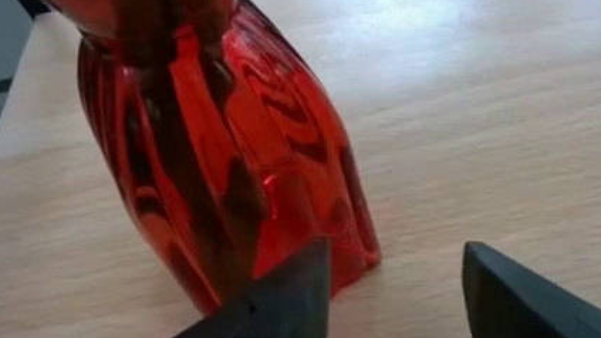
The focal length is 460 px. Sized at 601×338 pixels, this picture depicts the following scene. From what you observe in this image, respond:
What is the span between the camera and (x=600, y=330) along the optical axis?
0.060 metres

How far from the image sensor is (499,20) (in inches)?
7.72

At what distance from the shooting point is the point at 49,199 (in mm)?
176

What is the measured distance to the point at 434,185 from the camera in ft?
0.496

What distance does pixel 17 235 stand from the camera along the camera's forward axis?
0.169 metres

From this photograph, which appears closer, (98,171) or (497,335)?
(497,335)

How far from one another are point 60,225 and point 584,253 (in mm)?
172

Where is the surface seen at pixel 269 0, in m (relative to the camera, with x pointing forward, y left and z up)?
(0.230, 0.014, 0.082)

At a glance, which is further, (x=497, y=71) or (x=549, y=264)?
(x=497, y=71)

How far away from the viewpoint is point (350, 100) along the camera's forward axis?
0.595 feet

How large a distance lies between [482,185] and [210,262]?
0.090m

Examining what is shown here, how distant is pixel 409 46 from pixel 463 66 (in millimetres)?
25

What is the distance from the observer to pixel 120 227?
0.163m

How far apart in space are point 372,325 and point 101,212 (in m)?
0.102

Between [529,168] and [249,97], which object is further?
[529,168]

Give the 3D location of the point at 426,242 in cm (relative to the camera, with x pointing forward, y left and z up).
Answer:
(13.9, -4.0, -2.3)

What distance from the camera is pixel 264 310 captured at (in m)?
0.070
